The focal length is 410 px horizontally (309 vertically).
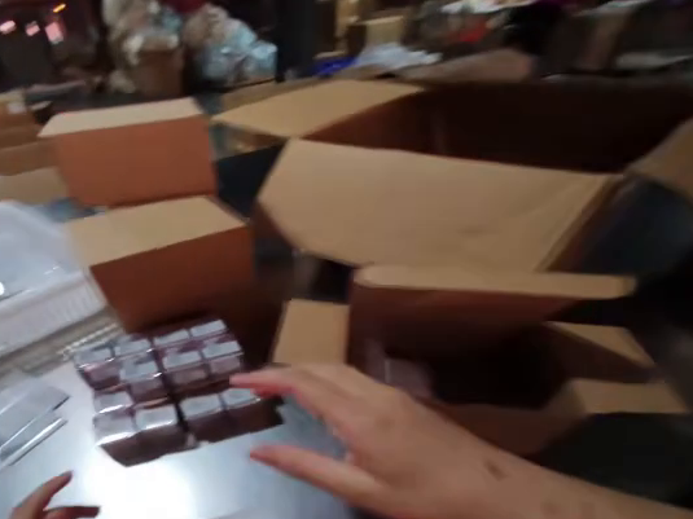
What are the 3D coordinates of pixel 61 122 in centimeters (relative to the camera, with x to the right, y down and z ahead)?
(-31.7, -21.2, 41.9)

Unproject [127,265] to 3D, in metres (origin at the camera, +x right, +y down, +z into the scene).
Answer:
(-0.199, 0.004, 0.344)

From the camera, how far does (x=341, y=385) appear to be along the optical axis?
212 mm

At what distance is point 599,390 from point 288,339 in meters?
0.234

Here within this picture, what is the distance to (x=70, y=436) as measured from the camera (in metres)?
0.347

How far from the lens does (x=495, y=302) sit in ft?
1.309

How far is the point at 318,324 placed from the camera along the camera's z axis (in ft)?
1.319

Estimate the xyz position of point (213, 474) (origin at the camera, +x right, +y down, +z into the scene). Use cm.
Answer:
(-11.7, 26.7, 33.7)

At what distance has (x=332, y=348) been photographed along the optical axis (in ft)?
1.244

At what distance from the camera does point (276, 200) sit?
22.18 inches

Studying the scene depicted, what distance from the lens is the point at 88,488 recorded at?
0.976ft

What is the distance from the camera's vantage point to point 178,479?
32.6 cm

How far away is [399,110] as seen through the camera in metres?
0.842
